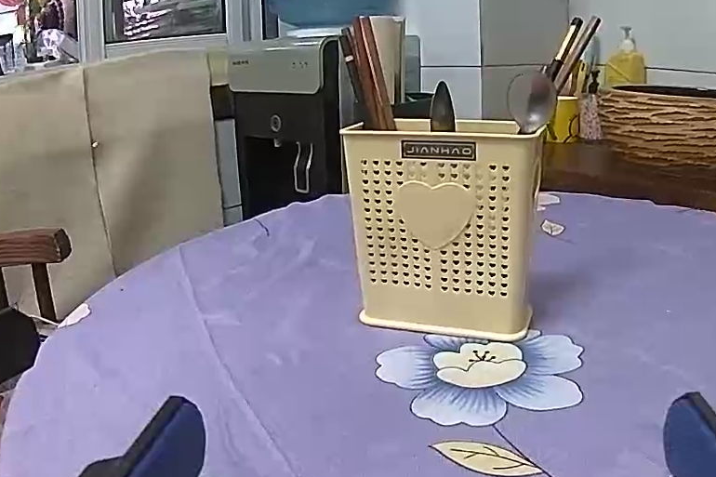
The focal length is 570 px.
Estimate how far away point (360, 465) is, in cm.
29.6
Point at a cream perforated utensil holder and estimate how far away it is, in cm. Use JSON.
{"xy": [444, 233], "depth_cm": 41.4}
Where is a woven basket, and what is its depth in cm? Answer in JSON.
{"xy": [694, 122], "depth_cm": 87.2}
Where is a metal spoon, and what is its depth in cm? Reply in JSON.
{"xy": [531, 103], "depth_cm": 40.1}
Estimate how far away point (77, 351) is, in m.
0.401
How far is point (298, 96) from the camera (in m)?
1.073
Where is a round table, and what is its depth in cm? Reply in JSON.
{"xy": [666, 303], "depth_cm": 46.4}
